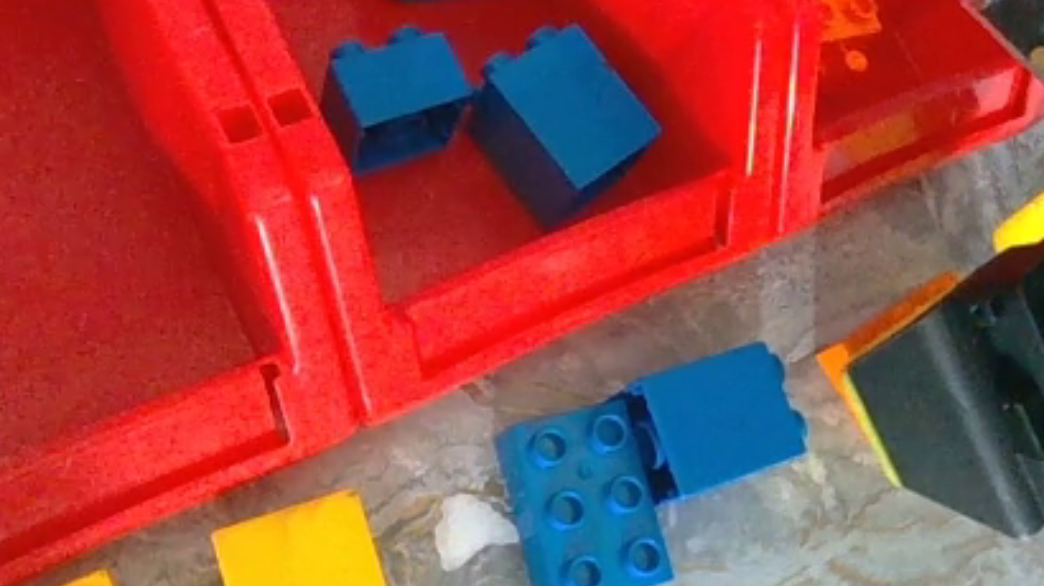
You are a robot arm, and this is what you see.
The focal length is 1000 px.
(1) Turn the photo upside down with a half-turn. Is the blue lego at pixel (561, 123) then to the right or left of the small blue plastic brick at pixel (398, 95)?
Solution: Left
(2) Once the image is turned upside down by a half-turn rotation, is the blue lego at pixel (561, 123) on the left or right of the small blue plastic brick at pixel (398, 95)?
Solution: Left
